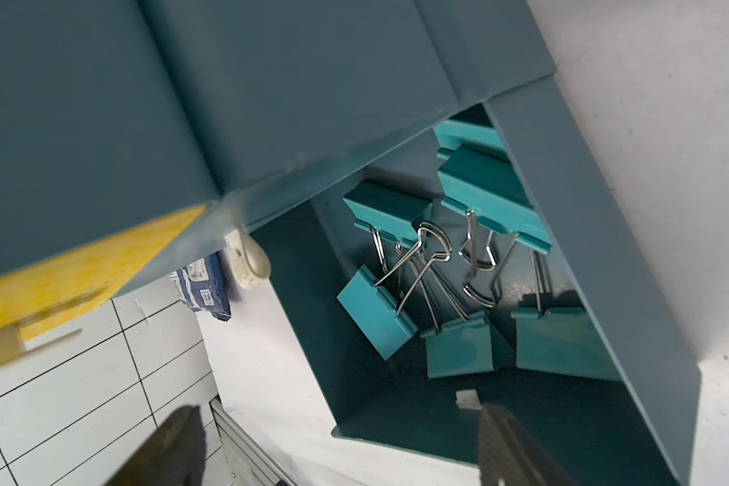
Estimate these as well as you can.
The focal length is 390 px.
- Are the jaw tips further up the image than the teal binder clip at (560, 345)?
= no
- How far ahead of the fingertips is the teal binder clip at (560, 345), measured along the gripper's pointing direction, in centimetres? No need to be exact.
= 7
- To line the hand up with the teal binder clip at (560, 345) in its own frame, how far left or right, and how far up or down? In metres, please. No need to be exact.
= 0.10 right, 0.04 down
